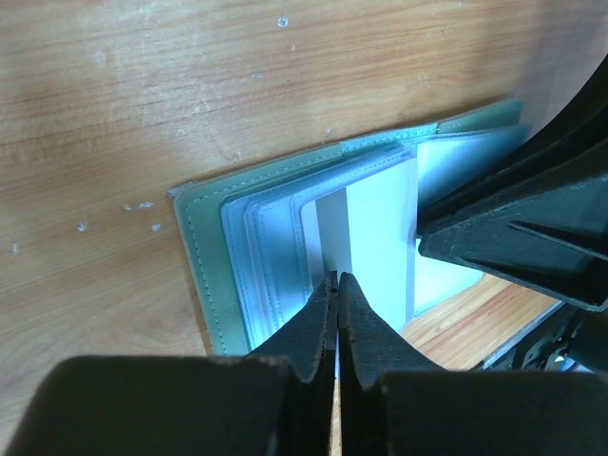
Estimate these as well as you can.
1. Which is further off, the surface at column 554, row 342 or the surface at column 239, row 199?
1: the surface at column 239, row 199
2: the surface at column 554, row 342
2: the surface at column 554, row 342
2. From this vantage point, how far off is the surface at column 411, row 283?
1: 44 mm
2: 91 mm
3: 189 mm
3: 189 mm
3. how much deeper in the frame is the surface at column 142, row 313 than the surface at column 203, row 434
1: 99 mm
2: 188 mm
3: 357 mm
1: 99 mm
